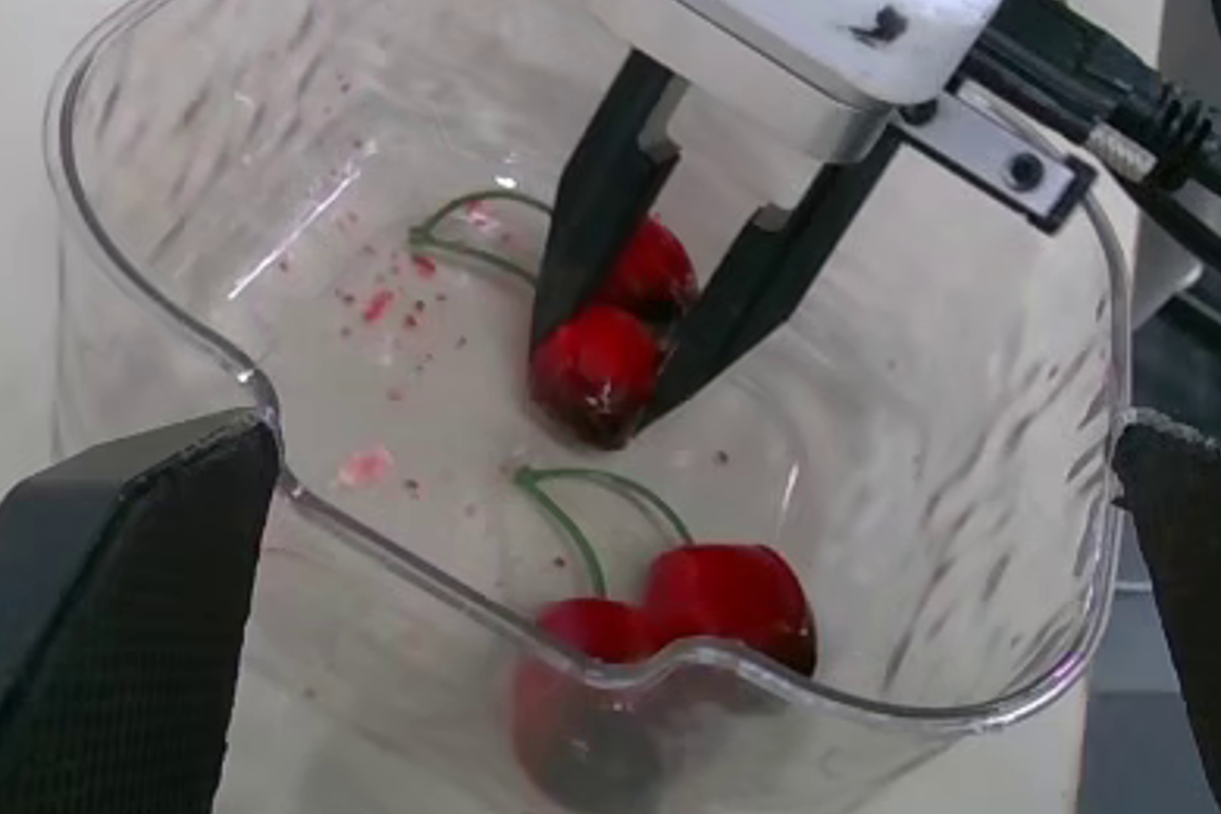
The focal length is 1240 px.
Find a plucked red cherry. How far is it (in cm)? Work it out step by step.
Position in the image: (596, 364)
Endpoints: (563, 420), (635, 318)
Span in pixels = sqrt((635 - 563)^2 + (420 - 318)^2) = 125 px
Real span ≈ 2.4 cm
Depth = focal length * real span / span in pixels = 1240 * 2.4 / 125 = 23.8 cm
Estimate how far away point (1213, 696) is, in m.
0.09
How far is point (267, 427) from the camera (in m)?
0.10
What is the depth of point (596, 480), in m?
0.23
